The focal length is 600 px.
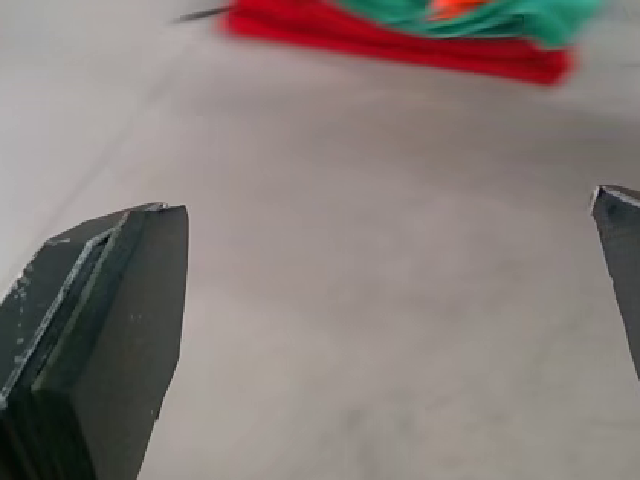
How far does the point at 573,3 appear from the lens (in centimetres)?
33.2

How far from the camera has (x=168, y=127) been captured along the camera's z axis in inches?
12.39

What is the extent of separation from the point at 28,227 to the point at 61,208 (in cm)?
1.6

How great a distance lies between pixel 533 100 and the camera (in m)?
0.33

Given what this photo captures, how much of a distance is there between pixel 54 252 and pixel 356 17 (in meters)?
0.34

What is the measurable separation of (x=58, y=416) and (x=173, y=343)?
3.3 centimetres

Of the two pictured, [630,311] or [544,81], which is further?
[544,81]

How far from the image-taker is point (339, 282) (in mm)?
240

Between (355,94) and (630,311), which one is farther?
(355,94)

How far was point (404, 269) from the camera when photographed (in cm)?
24.5

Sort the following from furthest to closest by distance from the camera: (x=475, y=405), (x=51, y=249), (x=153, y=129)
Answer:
(x=153, y=129), (x=475, y=405), (x=51, y=249)

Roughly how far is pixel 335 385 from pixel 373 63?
217 mm

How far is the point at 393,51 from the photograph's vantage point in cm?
36.5

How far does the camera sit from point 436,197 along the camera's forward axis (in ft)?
0.90

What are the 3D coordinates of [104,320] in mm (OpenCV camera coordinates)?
(-23, 8, 65)

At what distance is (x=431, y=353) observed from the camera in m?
0.22

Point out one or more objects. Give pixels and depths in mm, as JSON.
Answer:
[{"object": "red t-shirt", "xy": [387, 35], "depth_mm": 368}]

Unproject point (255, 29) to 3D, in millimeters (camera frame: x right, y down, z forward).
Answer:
(-42, -137, 382)
